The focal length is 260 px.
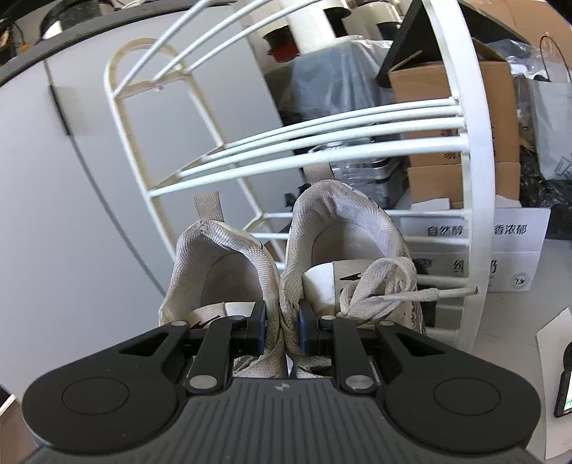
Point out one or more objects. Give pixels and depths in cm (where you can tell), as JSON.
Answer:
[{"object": "white printed box", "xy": [511, 251], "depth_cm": 33.7}, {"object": "white wire shoe rack", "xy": [321, 150]}]

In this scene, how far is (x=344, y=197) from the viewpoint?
6.48 inches

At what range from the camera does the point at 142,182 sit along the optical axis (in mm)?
346

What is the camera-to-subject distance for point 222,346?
7.3 centimetres

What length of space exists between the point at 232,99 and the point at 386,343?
619 mm

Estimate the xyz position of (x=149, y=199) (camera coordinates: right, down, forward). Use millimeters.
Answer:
(-197, -63, 357)

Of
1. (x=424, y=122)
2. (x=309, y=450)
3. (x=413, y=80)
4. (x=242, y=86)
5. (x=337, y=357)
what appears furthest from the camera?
(x=242, y=86)

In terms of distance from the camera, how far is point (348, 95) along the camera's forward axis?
0.628m

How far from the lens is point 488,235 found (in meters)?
0.135

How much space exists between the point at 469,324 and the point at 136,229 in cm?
53.7

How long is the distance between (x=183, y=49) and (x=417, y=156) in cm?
56.8

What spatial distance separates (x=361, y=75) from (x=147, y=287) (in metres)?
0.735

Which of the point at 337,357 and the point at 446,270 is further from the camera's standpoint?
the point at 446,270

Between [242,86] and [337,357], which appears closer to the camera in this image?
[337,357]

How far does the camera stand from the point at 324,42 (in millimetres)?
618

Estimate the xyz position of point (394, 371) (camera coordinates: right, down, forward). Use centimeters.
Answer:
(3.2, 3.7, 6.4)

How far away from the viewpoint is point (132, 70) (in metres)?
0.238

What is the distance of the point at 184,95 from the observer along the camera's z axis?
472 mm
